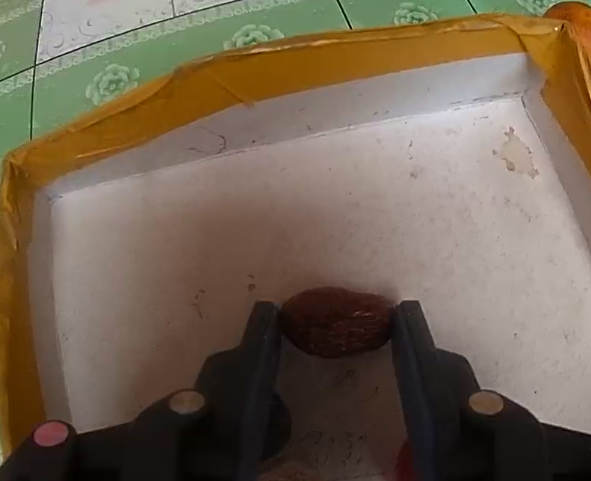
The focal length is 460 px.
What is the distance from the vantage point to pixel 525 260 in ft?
0.448

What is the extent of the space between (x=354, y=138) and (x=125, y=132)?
0.074 meters

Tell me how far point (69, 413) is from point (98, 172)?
0.254 feet

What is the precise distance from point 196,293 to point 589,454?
0.367ft

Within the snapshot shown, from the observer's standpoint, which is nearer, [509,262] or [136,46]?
[509,262]

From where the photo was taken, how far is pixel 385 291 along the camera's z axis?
13.6 centimetres

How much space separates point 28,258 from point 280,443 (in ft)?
0.304

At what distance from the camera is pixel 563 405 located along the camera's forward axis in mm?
122

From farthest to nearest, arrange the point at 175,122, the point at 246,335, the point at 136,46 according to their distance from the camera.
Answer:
the point at 136,46
the point at 175,122
the point at 246,335

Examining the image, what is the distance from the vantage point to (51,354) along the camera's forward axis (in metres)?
0.125

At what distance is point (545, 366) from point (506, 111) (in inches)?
3.64

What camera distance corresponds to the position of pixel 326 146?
0.150 meters

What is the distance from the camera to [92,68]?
167 millimetres

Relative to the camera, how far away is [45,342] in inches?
4.88

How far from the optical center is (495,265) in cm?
13.7

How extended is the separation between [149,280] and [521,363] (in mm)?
118

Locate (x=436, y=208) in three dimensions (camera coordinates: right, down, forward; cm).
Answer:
(4.5, -1.0, 14.3)

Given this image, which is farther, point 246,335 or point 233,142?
point 233,142

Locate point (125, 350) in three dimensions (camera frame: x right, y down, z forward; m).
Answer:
(-0.052, 0.034, 0.132)

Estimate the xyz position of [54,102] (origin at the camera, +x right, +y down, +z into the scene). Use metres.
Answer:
(-0.100, -0.054, 0.163)

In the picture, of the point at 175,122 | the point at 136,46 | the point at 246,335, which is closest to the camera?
the point at 246,335

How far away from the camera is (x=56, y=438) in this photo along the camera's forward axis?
71mm

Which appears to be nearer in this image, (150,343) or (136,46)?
(150,343)
